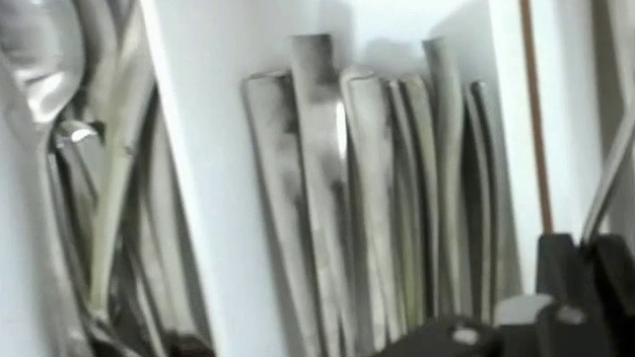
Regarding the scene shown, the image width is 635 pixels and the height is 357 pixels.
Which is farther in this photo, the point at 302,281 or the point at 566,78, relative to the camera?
the point at 302,281

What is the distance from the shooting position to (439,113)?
10.21 inches

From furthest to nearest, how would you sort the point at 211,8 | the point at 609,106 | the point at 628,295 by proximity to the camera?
the point at 211,8
the point at 609,106
the point at 628,295

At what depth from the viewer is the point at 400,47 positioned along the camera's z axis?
26.8cm

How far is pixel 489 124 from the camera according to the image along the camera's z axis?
248 mm

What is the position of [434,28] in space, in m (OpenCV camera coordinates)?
(0.041, -0.053, 0.261)

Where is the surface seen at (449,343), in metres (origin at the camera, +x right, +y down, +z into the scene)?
(0.021, 0.026, 0.114)

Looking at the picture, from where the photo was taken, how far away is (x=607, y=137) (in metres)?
0.227

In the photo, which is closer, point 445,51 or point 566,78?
point 566,78

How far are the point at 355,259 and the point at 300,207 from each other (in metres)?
0.029

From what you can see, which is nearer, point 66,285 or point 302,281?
point 302,281

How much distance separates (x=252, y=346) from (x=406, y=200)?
82 mm

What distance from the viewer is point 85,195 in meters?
0.326

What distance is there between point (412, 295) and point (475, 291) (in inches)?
0.94

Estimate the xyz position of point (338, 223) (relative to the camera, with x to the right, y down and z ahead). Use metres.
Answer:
(0.008, 0.017, 0.282)

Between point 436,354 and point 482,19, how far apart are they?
0.543ft

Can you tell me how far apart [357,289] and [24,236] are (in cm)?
15.7

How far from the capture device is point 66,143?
321mm

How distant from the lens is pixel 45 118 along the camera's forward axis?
0.322 meters

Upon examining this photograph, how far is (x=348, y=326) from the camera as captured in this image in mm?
281

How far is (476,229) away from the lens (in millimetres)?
260

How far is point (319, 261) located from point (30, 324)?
0.472ft

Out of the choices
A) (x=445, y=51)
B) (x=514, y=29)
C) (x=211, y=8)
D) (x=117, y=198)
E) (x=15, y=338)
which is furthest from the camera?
(x=15, y=338)
